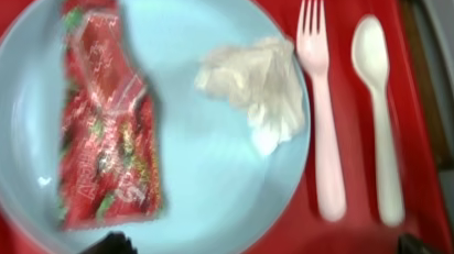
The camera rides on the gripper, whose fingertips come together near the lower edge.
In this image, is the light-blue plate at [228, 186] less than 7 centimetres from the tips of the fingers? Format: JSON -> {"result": false}
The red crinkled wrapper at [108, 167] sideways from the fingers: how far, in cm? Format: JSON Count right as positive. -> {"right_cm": -8.9}
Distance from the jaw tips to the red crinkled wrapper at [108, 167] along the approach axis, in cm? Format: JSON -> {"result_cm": 10.1}
